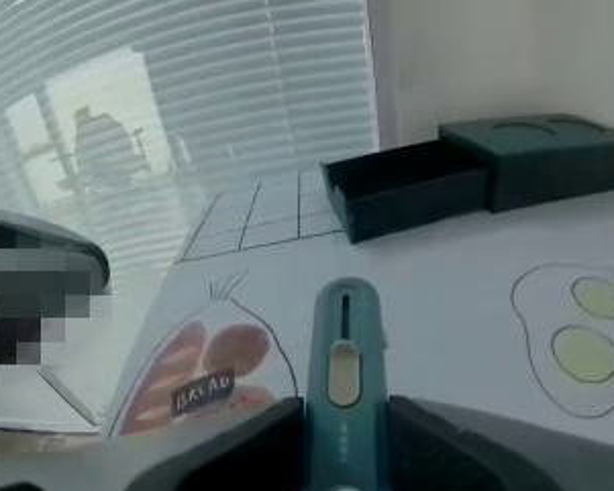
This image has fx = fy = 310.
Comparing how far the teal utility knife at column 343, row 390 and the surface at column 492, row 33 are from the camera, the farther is the surface at column 492, row 33.
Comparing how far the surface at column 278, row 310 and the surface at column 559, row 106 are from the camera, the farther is the surface at column 559, row 106.
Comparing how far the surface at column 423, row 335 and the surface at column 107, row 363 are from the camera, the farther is the surface at column 107, row 363.
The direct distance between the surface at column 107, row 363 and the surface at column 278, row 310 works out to 83 centimeters.
